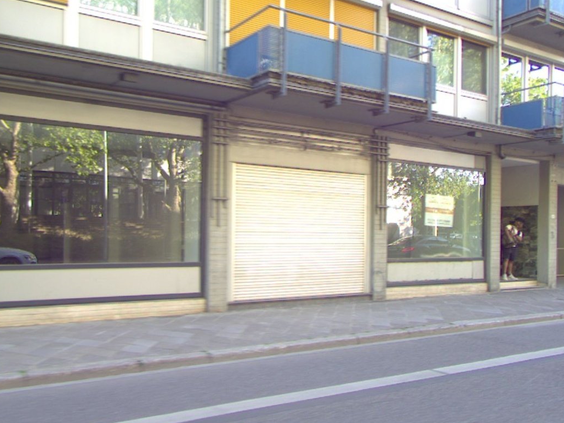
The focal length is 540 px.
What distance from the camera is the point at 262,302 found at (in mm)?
10111

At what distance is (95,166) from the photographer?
557 inches

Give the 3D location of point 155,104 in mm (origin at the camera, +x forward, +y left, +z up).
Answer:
(8950, 2139, 1736)

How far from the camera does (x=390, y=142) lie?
12.3 metres

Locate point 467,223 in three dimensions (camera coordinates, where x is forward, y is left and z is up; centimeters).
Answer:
(1461, -473, -30)

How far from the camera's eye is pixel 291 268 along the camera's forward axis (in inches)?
417

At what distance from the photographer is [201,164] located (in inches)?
368

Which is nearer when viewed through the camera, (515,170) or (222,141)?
(222,141)

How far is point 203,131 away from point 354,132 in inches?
143

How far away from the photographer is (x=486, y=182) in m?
14.3

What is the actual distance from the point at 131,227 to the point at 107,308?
15.1 feet

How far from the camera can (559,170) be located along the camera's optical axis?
1733 centimetres

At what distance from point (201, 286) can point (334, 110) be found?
13.4ft

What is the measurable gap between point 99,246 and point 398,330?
848cm

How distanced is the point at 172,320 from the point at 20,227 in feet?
47.9

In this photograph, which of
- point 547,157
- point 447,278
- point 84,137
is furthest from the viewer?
point 547,157

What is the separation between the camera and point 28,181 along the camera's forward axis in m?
18.5

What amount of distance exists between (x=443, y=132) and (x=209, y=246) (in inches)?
260

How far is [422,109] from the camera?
1066 cm

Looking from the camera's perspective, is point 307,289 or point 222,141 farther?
point 307,289

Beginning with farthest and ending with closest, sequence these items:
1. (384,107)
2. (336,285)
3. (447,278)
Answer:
(447,278) → (336,285) → (384,107)

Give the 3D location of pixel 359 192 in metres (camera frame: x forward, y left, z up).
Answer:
(11.74, -1.61, 0.38)

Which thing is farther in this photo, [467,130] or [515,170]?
[515,170]
